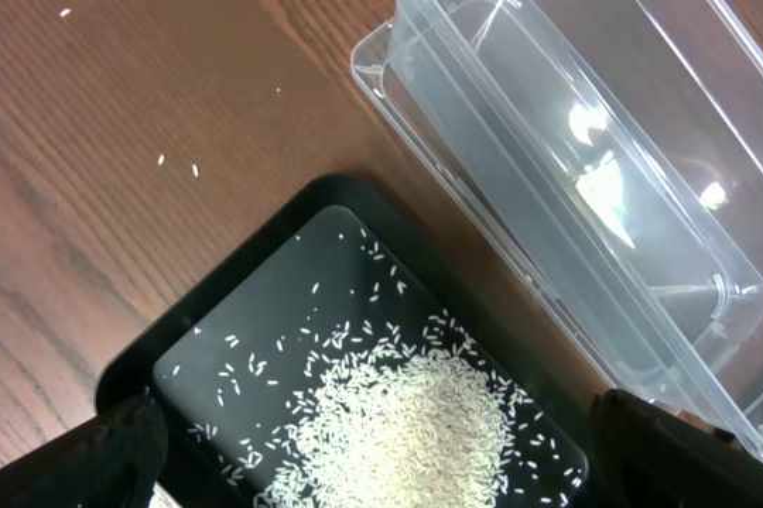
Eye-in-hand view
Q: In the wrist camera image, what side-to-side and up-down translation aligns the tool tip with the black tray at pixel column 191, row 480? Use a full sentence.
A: The planar move that aligns the end effector with the black tray is 4.2 inches to the left and 6.3 inches down.
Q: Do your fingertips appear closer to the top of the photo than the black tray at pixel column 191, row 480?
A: Yes.
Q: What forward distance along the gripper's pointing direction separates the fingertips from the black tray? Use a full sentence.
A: The approach-axis offset between the TCP and the black tray is 4.2 inches.
